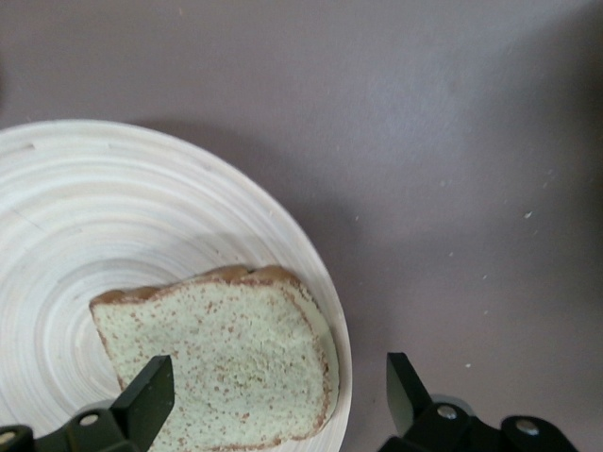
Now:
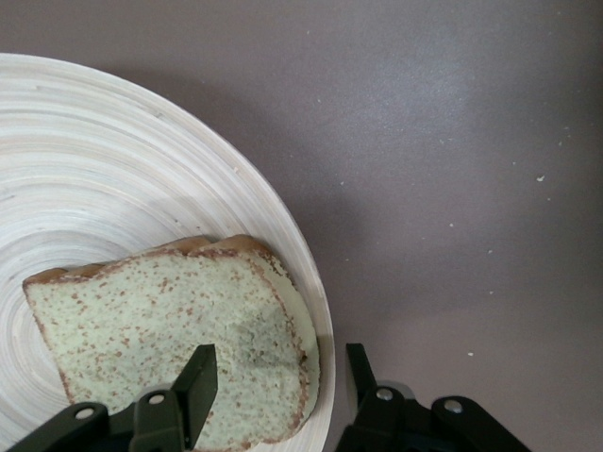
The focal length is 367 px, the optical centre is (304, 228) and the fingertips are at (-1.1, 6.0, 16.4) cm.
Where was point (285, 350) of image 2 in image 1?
[311, 362]
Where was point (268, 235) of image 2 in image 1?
[296, 265]
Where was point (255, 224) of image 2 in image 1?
[285, 256]
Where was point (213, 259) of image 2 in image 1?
[252, 287]
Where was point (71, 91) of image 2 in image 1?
[137, 148]
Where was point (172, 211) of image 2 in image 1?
[214, 244]
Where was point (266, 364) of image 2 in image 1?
[295, 374]
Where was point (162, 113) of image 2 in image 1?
[211, 166]
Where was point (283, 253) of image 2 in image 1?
[307, 278]
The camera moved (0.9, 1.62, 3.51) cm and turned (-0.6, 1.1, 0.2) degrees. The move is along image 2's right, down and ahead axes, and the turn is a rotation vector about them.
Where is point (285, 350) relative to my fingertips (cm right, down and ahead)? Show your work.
In image 1: (311, 362)
Lens distortion: small
Without the rotation = (311, 362) rotated by (0.6, -1.1, -0.2) degrees = (304, 358)
Shift in x = 304 − 285 = 19 px
Pixels from centre = 304 − 304 = 0 px
Depth = (focal length × move right − pixels from centre × move ahead) / shift = (367 × 0.9 − 0 × 3.51) / 19 = (330.3 − 0) / 19 = 330.3 / 19 = 17.4 cm
Right of the camera = (x − centre x) × depth / focal length = (285 − 304) × 17.4 / 367 = -0.9 cm
Down from the camera = (y − centre y) × depth / focal length = (350 − 228) × 17.4 / 367 = 5.8 cm
Offset = (right, down, depth) − fingertips = (-0.9, 5.8, 17.4) − (-1.1, 6.0, 16.4) = (0.2, -0.2, 1.0) cm
Between the fingers? maybe
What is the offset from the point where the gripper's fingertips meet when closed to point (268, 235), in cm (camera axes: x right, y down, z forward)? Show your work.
In image 1: (296, 265)
Lens distortion: small
Without the rotation = (296, 265) rotated by (0.6, -1.1, -0.2) degrees = (289, 261)
Shift in y = 261 − 235 = 26 px
Pixels from centre = 261 − 228 = 33 px
Depth = (focal length × move down − pixels from centre × move ahead) / shift = (367 × 1.62 − 33 × 3.51) / 26 = (594.54 − 115.83) / 26 = 478.71 / 26 = 18.4 cm
Right of the camera = (x − centre x) × depth / focal length = (268 − 304) × 18.4 / 367 = -1.8 cm
Down from the camera = (y − centre y) × depth / focal length = (235 − 228) × 18.4 / 367 = 0.4 cm
Offset = (right, down, depth) − fingertips = (-1.8, 0.4, 18.4) − (-1.1, 6.0, 16.4) = (-0.7, -5.6, 2.0) cm
Between the fingers? no
